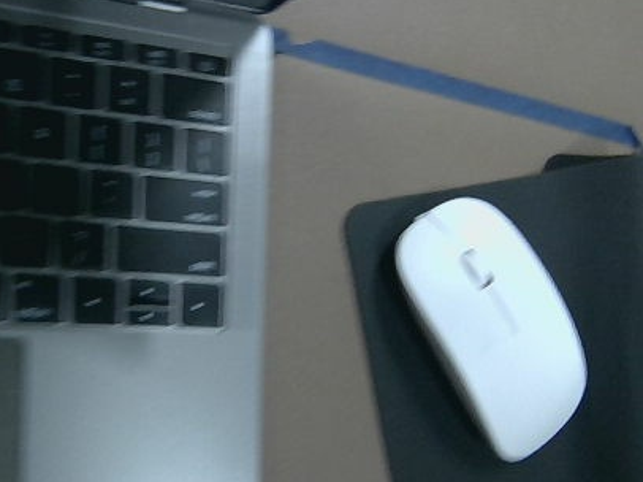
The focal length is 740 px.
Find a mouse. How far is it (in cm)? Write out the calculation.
Location: (487, 303)
Opposite edges: (436, 208), (557, 432)
Size in pixels = √((557 - 436)² + (432 - 208)²) = 255 px
True size ≈ 10.8 cm
Depth = focal length · true size / size in pixels = 740 · 10.8 / 255 = 31.3 cm
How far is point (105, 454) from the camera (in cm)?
25.7
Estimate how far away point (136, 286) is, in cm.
25.9
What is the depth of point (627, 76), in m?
0.350
